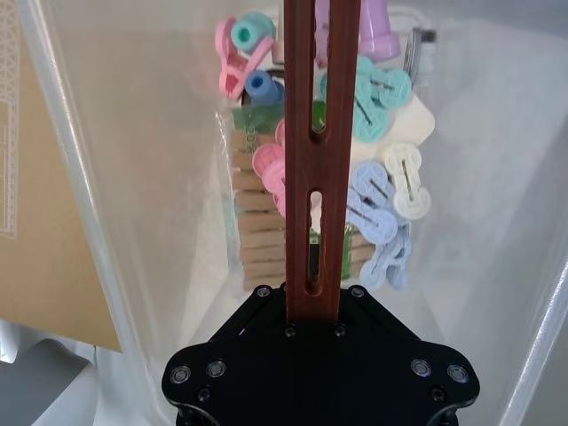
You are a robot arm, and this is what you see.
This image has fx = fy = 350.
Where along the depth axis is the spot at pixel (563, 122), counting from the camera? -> 30.7 cm
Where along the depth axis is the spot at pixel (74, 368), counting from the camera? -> 50.8 cm
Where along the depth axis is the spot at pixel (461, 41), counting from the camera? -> 29.0 cm
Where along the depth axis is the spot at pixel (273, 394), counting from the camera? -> 10.2 cm
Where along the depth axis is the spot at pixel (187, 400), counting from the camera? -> 10.1 cm
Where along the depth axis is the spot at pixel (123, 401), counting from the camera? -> 64.1 cm
